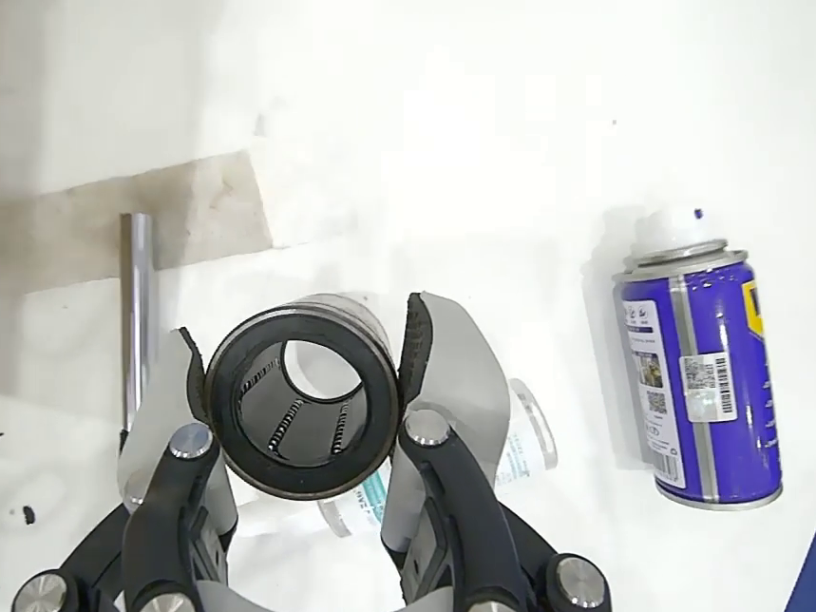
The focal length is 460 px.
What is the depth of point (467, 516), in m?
0.073
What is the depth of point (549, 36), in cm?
19.5
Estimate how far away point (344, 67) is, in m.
0.204
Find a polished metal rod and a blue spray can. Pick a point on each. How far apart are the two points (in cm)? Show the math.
Polished metal rod: at (139, 279), depth ≈ 21.2 cm
Blue spray can: at (688, 293), depth ≈ 15.8 cm
Offset in the image plane ≈ 22.1 cm
Depth offset = 21.2 - 15.8 = 5.4 cm
Total distance = √(offset in the image plane² + depth offset²) = √(22.1² + 5.4²) = 22.8 cm
